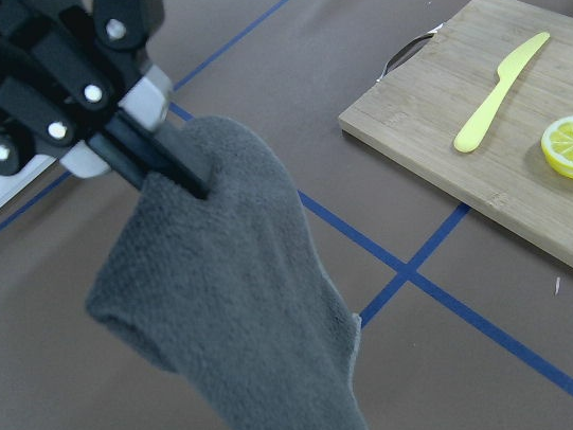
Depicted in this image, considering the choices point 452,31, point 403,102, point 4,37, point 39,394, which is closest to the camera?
point 4,37

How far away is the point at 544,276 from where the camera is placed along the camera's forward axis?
0.369 m

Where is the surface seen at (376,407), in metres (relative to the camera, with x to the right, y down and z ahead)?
(0.065, 0.139, 0.351)

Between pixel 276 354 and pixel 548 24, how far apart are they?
48.3 centimetres

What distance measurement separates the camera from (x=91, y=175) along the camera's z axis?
195 mm

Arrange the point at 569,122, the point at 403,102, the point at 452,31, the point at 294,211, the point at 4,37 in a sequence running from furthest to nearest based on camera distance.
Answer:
the point at 452,31 → the point at 403,102 → the point at 569,122 → the point at 294,211 → the point at 4,37

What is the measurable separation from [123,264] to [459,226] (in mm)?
314

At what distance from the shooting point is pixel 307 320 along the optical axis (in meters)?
0.216

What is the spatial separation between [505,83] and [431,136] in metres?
0.089

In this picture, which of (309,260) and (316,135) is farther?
(316,135)

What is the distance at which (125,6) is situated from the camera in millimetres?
161

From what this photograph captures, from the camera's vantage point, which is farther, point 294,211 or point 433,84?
point 433,84

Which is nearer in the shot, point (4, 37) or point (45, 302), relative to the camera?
point (4, 37)

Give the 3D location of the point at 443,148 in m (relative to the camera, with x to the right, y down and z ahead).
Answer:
(0.144, -0.061, 0.448)

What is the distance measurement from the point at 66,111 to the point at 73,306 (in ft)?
1.158

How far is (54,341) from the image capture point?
1.528ft

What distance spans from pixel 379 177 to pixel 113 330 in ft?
1.111

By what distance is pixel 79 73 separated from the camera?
172mm

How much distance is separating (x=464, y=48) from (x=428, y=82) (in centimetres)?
5.9

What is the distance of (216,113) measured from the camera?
0.588m

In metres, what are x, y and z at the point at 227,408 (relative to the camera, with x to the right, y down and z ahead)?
(-0.022, 0.072, 0.183)

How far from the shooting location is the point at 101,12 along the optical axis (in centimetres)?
16.3

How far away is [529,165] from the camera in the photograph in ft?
1.352
